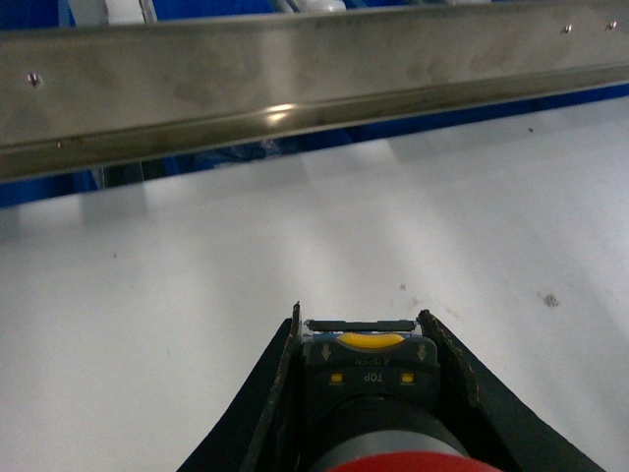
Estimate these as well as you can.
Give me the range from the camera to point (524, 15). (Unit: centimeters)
31 centimeters
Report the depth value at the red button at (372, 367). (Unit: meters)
0.08 meters
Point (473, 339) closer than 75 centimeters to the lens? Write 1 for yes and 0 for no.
1
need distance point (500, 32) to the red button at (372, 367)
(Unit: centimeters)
34 centimeters
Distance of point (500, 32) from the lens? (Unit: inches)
13 inches
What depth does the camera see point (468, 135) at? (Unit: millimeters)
485 millimeters
